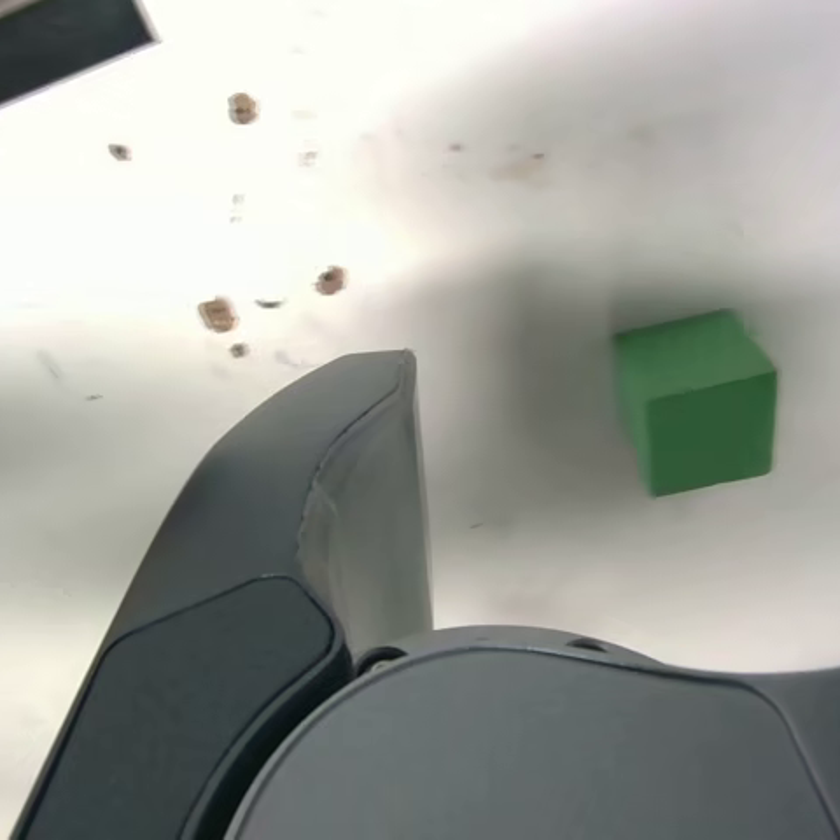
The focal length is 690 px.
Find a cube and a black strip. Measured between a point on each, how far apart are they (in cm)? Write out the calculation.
Cube: at (699, 384), depth ≈ 20.0 cm
Black strip: at (53, 39), depth ≈ 17.8 cm
Offset across the image ≈ 20.0 cm
Depth offset = 20.0 - 17.8 = 2.2 cm
Total distance = √(offset across the image² + depth offset²) = √(20.0² + 2.2²) = 20.1 cm
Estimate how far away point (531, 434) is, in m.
0.255
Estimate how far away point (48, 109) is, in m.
0.188
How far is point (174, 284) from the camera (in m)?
0.218
